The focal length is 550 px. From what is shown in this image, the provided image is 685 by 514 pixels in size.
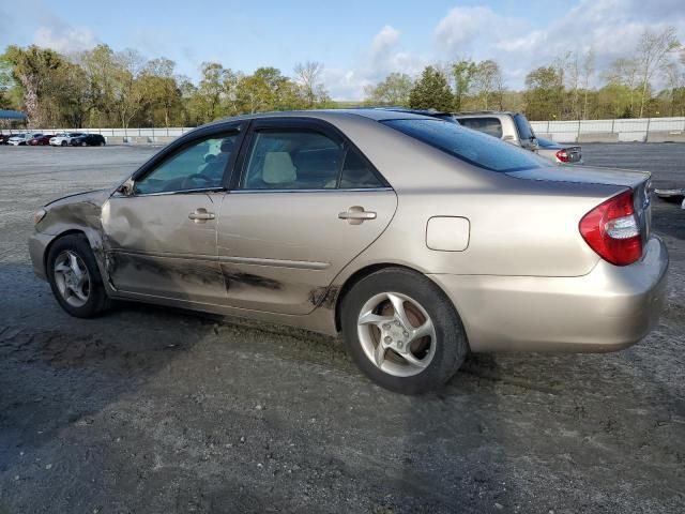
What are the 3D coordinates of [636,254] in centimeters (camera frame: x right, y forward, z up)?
(145, 273, 1)

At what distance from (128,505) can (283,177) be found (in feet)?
6.69

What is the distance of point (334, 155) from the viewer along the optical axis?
3.36 metres

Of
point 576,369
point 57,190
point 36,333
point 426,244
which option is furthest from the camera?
point 57,190

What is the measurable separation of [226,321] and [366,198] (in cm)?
190

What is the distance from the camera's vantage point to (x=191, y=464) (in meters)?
2.57

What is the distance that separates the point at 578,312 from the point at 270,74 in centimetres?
8217

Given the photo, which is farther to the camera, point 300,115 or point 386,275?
point 300,115

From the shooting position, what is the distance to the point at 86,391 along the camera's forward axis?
10.9 ft

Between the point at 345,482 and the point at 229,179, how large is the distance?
213 centimetres

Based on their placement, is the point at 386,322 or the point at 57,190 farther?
the point at 57,190

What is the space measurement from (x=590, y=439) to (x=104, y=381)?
2.78m

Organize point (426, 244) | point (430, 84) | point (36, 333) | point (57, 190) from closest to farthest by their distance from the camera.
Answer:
point (426, 244) < point (36, 333) < point (57, 190) < point (430, 84)

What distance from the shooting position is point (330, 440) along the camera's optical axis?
8.97ft

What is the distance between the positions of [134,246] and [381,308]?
80.2 inches

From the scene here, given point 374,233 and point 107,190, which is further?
point 107,190

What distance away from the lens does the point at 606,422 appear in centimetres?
281

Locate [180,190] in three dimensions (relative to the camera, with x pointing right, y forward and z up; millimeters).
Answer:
(-1160, 3959, 478)

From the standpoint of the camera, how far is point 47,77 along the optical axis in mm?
77125

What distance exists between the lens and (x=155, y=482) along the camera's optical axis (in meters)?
2.44

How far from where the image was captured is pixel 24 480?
248 centimetres

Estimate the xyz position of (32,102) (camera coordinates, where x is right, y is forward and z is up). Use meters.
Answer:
(-43.17, 77.12, 21.55)

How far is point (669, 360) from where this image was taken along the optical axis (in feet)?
11.5
